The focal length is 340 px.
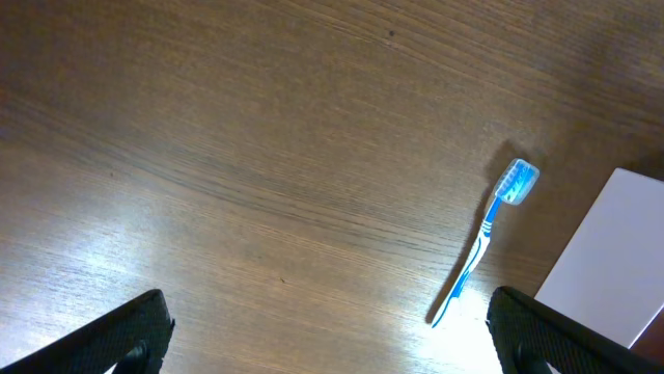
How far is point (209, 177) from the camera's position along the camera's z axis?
29.8 centimetres

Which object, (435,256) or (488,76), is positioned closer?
(488,76)

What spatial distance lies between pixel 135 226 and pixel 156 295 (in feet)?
0.870

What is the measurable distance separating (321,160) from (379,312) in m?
0.167

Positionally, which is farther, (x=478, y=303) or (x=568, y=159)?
(x=478, y=303)

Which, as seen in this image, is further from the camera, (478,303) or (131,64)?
(478,303)

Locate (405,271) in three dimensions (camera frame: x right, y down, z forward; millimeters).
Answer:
(69, 81, 323)

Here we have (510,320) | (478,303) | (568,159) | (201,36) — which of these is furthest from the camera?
(478,303)

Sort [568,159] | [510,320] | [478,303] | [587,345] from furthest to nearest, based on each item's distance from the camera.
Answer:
[478,303] → [568,159] → [510,320] → [587,345]

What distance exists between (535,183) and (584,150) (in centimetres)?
4.6

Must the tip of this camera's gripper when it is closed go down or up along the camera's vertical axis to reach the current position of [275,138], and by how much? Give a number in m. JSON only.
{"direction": "up", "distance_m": 0.075}

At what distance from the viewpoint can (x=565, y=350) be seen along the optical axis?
0.216 feet

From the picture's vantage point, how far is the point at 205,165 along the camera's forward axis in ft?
0.966

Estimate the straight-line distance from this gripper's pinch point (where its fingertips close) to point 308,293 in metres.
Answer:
0.250

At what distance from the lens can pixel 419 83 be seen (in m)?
0.268

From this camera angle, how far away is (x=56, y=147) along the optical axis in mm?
292

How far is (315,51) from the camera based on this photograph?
0.861ft

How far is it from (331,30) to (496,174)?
18.2cm

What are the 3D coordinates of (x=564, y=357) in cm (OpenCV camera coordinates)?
(4.6, 3.4, 6.6)

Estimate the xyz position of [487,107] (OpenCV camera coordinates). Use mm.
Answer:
(125, -65, 272)

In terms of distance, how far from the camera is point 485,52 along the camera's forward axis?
259 millimetres

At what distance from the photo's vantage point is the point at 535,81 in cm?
26.5

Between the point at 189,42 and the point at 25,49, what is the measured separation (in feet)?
0.438

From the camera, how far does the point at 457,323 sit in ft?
1.122

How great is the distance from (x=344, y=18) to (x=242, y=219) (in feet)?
0.628

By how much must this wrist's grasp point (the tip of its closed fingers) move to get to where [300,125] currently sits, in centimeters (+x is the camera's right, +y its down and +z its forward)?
(-2.7, -8.6, 18.6)

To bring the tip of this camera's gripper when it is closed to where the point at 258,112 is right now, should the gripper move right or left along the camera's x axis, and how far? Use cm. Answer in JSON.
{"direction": "left", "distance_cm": 6.1}
